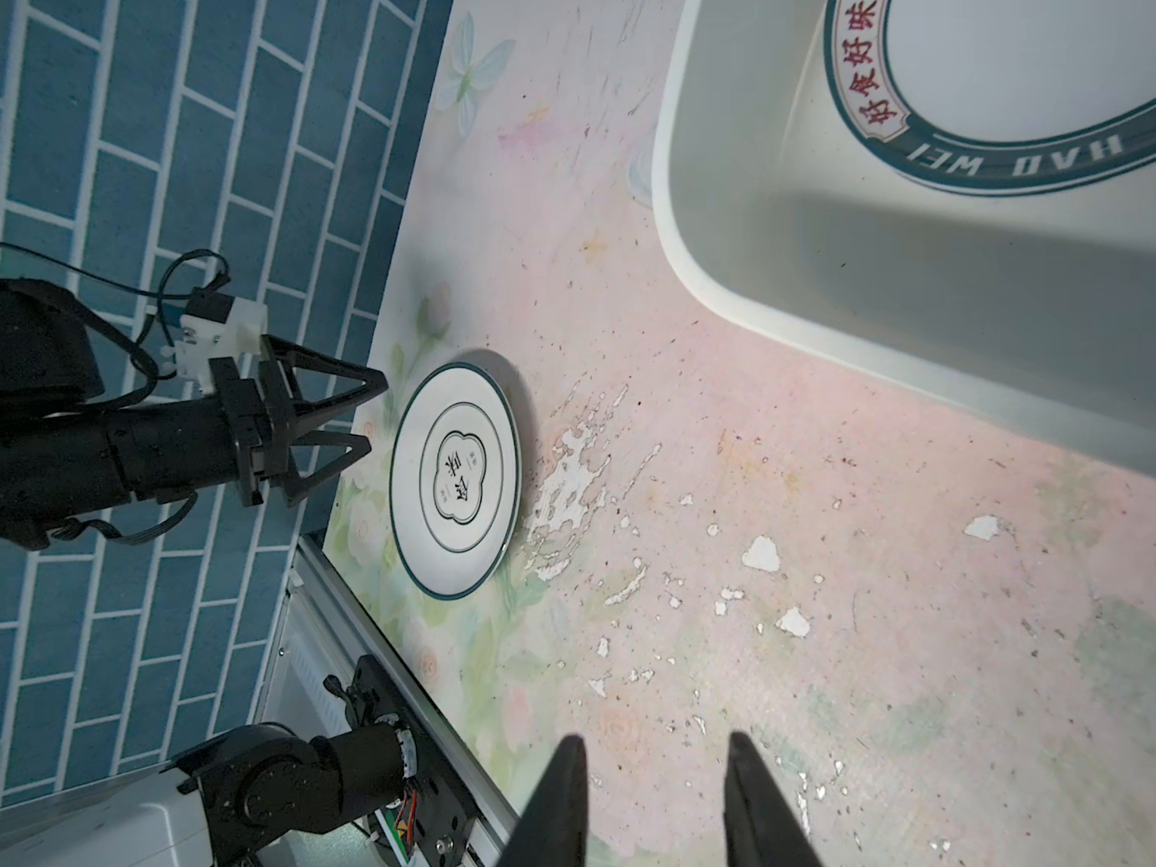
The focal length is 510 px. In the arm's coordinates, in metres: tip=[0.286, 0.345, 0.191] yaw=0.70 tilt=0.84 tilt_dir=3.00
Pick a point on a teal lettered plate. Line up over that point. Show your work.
Teal lettered plate: at (1086, 74)
Where the gripper would land: (871, 621)
Offset right in the picture ≈ 0.088 m
Offset up in the picture ≈ 0.194 m
Picture right, in the arm's axes = (cos(yaw), sin(yaw)) = (cos(0.70), sin(0.70)) = (0.765, 0.644)
Picture up, in the arm's axes = (-sin(yaw), cos(yaw)) = (-0.644, 0.765)
Move = offset right × picture right + offset up × picture up = 0.088 × (0.765, 0.644) + 0.194 × (-0.644, 0.765) = (-0.058, 0.205) m
Goal = tip + move = (0.286, 0.345) + (-0.058, 0.205) = (0.228, 0.550) m
Length of the move = √((-0.058)² + 0.205²) = 0.213 m
Lined up to begin with (within 0.02 m)? 0.213 ≥ 0.02, so no
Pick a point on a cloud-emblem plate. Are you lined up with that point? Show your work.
Cloud-emblem plate: at (454, 480)
Where the gripper would land: (871, 621)
Offset right in the picture ≈ -0.319 m
Offset up in the picture ≈ 0.075 m
Picture right, in the arm's axes = (cos(yaw), sin(yaw)) = (cos(0.70), sin(0.70)) = (0.765, 0.644)
Picture up, in the arm's axes = (-sin(yaw), cos(yaw)) = (-0.644, 0.765)
Move = offset right × picture right + offset up × picture up = -0.319 × (0.765, 0.644) + 0.075 × (-0.644, 0.765) = (-0.292, -0.148) m
Goal = tip + move = (0.286, 0.345) + (-0.292, -0.148) = (-0.006, 0.197) m
Length of the move = √((-0.292)² + (-0.148)²) = 0.327 m
Lined up (within 0.02 m)? 0.327 ≥ 0.02, so no
